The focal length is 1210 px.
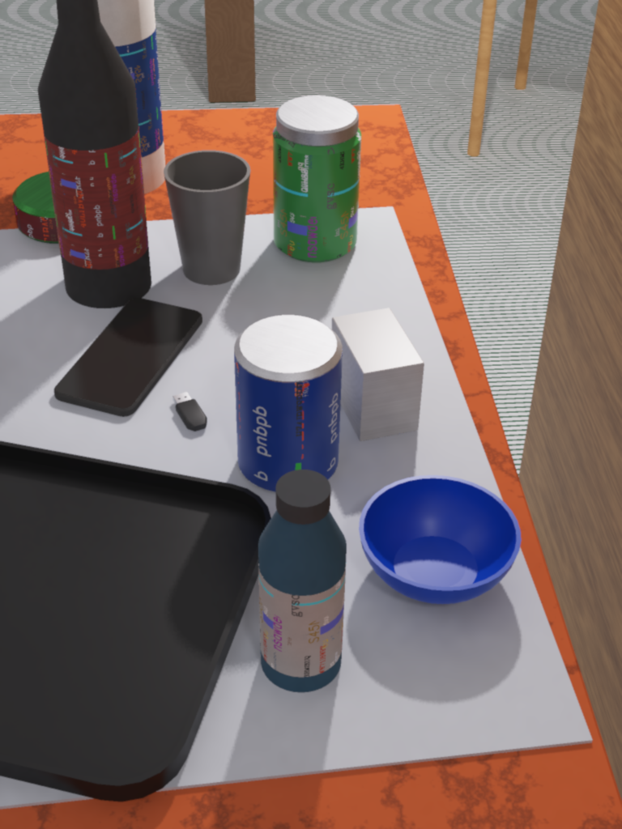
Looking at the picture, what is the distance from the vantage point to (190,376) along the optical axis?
0.968 m

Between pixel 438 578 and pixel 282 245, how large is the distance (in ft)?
1.358

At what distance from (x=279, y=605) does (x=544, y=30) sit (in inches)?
113.62

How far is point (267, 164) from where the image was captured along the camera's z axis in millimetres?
1248

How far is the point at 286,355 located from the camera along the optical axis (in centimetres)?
80.9

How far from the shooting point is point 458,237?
7.967 feet

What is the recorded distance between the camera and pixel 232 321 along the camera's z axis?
1.027 m

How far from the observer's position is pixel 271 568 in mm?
671

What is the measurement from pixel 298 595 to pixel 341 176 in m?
0.482

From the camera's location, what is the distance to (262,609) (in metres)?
0.706

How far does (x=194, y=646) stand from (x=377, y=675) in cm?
11.5

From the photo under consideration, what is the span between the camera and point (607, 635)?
4.526 ft

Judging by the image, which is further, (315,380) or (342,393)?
(342,393)

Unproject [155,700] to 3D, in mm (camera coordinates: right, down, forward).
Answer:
(-93, 171, 721)

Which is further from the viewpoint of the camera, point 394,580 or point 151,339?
point 151,339

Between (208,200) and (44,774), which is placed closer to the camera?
(44,774)

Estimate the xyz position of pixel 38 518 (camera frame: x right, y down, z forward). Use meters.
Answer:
(-0.189, 0.072, 0.838)

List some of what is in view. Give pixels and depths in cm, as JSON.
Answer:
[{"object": "bowl", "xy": [439, 538], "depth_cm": 82.7}, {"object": "plug", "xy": [189, 412], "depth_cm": 92.0}]
